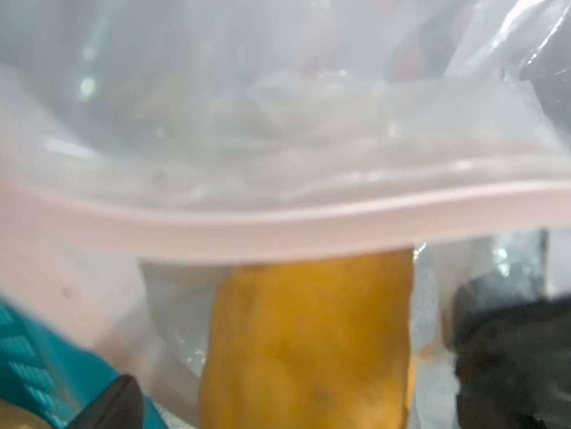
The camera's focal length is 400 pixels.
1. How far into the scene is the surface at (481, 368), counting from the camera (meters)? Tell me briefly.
About 0.070 metres from the camera.
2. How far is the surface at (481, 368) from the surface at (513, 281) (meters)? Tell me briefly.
My estimate is 0.016 metres.
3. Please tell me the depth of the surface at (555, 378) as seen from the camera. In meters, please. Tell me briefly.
It's 0.065 metres away.
